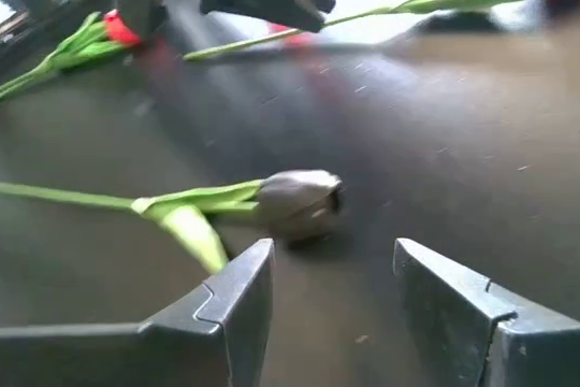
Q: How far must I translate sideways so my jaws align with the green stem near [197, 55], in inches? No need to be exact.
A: 5 in to the left
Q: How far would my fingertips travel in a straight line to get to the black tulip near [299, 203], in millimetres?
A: 61 mm
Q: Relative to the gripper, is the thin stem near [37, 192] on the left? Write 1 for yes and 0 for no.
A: 1
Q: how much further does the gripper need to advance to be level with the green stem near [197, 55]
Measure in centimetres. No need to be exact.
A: 27 cm
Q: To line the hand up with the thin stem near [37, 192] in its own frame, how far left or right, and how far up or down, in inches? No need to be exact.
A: 10 in to the left, 2 in down
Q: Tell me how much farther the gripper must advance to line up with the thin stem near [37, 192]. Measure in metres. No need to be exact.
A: 0.18 m
